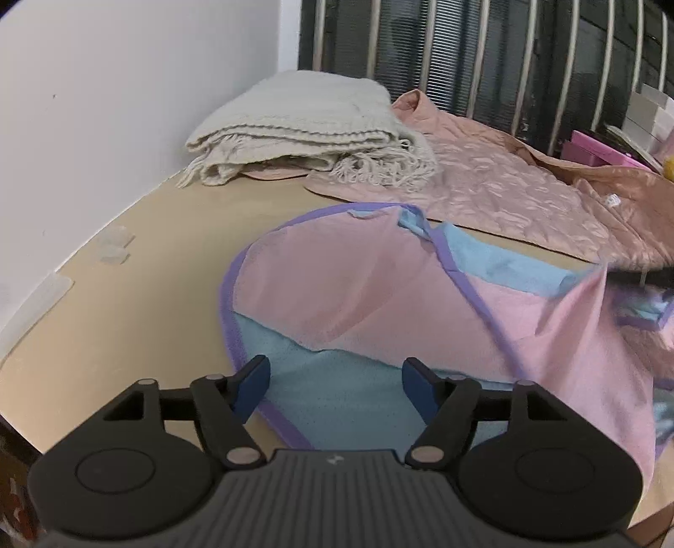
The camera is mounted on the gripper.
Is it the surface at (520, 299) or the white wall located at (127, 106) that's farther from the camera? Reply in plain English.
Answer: Measured from the camera, the farther of the surface at (520, 299) and the white wall located at (127, 106) is the white wall located at (127, 106).
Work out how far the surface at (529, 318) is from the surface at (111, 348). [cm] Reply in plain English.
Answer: The actual distance between the surface at (529, 318) and the surface at (111, 348) is close to 29.8 cm.
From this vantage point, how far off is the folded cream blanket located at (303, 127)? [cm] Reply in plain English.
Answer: The folded cream blanket located at (303, 127) sits 35.8 cm from the camera.
